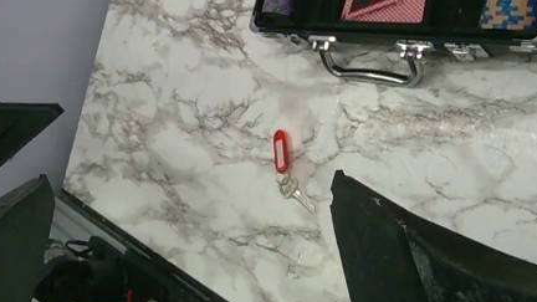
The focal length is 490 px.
- the key @ (289,185) separation from fingertips: 394 millimetres
